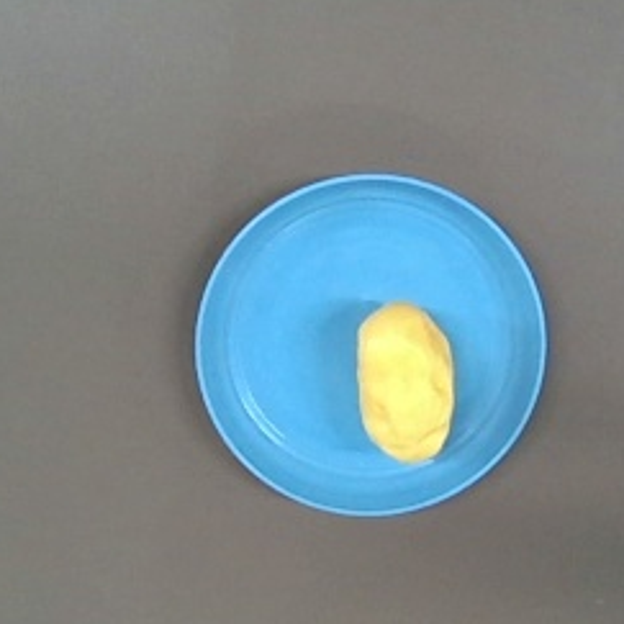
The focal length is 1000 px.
[request] 90 millimeters of clearance, enough for the potato?
[reply] Yep.
[request] The potato length in millimetres?
[reply] End to end, the potato spans about 89 millimeters.
[request] Depth to the potato, please. (in millimetres)
[reply] The range from the camera to the potato is 529 millimeters.
